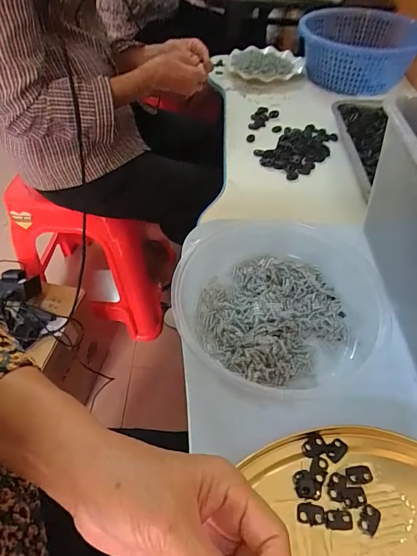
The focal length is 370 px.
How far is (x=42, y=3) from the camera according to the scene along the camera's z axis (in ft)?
1.932

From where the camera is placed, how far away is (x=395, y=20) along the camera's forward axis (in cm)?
88.5

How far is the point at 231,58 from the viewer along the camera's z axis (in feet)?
2.956

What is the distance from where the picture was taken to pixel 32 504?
366 millimetres

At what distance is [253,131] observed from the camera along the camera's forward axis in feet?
2.346

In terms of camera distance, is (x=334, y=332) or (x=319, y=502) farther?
(x=334, y=332)

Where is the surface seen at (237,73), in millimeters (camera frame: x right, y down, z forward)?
(66, -467, 846)

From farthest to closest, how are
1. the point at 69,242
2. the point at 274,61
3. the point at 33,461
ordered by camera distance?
the point at 69,242, the point at 274,61, the point at 33,461

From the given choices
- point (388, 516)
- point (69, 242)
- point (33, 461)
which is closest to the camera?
point (33, 461)

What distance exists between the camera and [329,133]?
2.315 feet

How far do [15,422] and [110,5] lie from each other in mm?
1420

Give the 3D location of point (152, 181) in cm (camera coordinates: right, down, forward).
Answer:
(-11.8, -20.1, 77.6)

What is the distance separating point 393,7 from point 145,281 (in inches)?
40.78

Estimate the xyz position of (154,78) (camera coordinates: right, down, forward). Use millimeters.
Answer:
(-94, -344, 639)

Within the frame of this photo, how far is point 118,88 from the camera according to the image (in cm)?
69.4

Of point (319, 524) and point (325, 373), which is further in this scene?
point (325, 373)

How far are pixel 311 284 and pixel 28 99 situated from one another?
1.749 feet

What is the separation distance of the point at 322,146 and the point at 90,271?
0.917 m

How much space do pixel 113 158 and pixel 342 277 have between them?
526 mm

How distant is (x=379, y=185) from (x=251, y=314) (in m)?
0.203

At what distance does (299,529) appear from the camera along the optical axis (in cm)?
26.0

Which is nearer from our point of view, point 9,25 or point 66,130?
point 9,25

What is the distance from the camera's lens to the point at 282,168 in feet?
2.081
